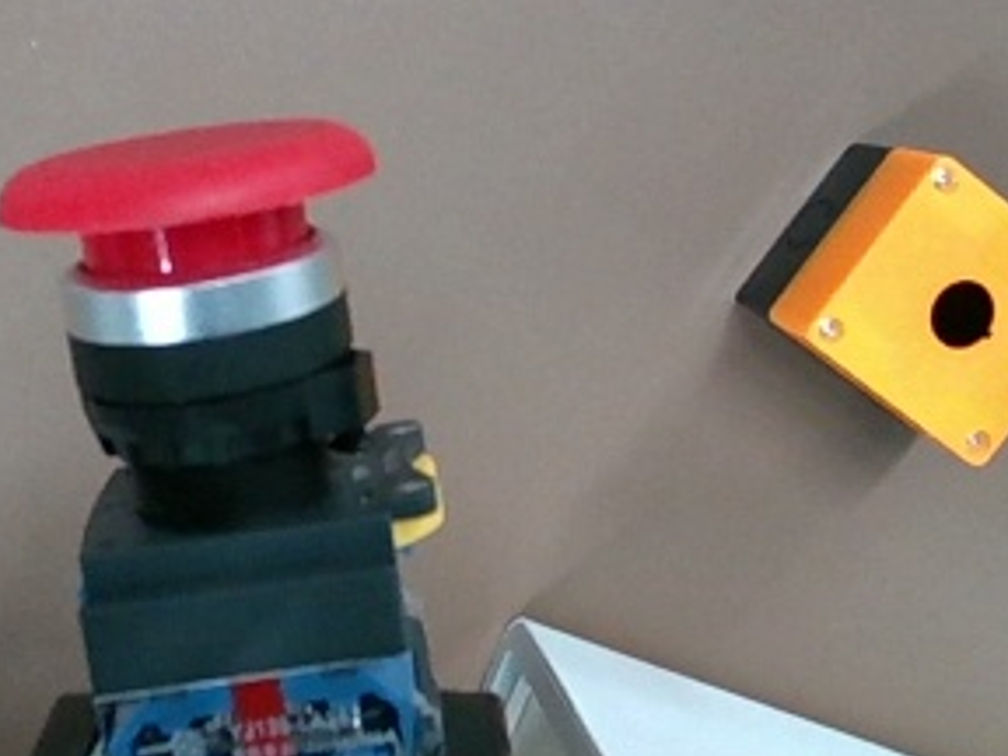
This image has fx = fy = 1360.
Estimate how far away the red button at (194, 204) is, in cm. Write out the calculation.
Real size ≈ 3.5 cm
Edge pixels: (10, 229), (350, 184)
Size in pixels = √((350 − 10)² + (229 − 184)²) = 343 px
Distance = focal length × real size ÷ size in pixels = 1360 × 3.5 ÷ 343 = 13.9 cm
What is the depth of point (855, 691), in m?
0.515
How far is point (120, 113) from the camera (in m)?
0.456
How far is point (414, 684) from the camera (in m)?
0.143
